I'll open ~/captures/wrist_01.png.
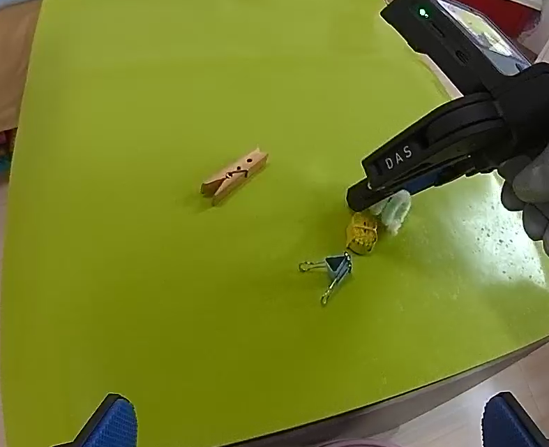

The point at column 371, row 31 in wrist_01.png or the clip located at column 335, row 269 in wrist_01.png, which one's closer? the clip located at column 335, row 269 in wrist_01.png
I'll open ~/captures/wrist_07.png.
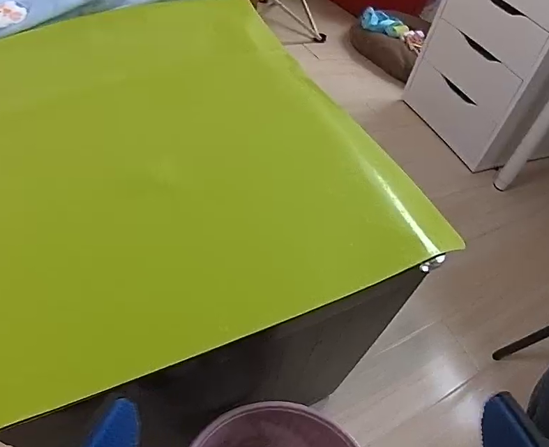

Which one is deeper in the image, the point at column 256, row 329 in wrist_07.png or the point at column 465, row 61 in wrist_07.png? the point at column 465, row 61 in wrist_07.png
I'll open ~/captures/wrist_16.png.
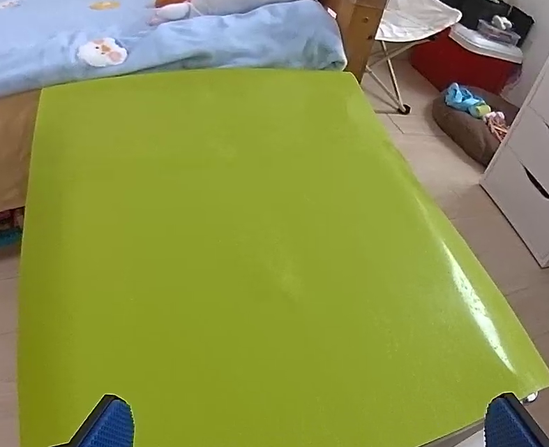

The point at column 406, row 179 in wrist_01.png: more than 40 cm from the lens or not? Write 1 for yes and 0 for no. 0
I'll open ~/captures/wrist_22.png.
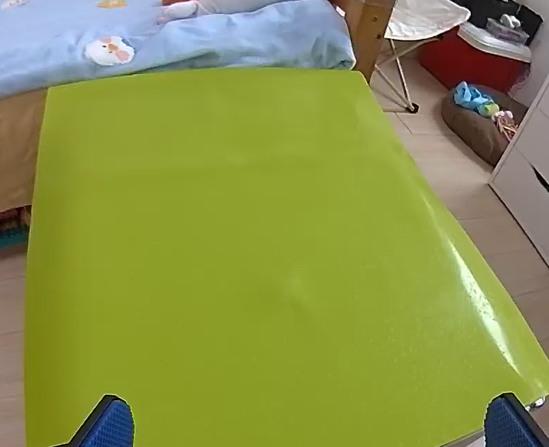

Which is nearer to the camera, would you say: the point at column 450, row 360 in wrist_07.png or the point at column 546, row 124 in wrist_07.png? the point at column 450, row 360 in wrist_07.png
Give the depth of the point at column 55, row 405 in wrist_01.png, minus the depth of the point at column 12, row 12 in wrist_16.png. -56.7 cm
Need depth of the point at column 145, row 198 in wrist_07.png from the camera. approx. 35.8 cm
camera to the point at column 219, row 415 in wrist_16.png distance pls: approx. 28.2 cm
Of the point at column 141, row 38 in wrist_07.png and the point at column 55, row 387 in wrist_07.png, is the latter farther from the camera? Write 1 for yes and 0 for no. 0
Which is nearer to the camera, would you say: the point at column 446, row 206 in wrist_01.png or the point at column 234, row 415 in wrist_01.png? the point at column 234, row 415 in wrist_01.png
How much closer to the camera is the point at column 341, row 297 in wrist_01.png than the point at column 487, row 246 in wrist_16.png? 78.2 cm
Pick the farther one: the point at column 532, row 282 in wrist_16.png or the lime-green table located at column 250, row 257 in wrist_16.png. the point at column 532, row 282 in wrist_16.png
